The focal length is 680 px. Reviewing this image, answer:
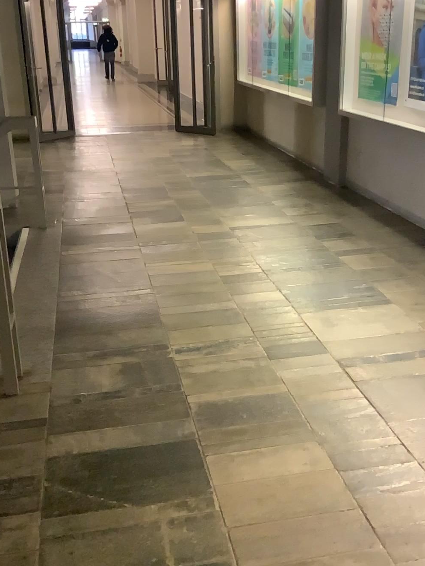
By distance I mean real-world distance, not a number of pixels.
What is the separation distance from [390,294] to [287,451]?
5.74ft

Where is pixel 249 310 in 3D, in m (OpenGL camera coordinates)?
(0.21, -0.16, -3.89)

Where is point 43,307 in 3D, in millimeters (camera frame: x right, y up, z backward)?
(-986, -143, -4006)

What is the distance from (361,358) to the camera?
329cm

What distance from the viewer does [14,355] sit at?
3.36 meters

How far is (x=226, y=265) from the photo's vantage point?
181 inches

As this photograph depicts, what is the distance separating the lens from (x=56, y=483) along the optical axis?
243 cm

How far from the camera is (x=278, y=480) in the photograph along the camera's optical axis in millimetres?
2422

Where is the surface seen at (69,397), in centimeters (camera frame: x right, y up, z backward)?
(-63, -50, -302)

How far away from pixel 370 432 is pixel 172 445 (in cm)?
78

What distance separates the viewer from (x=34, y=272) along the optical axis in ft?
15.1

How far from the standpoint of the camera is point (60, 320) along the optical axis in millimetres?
3825

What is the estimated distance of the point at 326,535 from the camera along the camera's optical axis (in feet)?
7.08

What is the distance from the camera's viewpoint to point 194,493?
7.78 feet
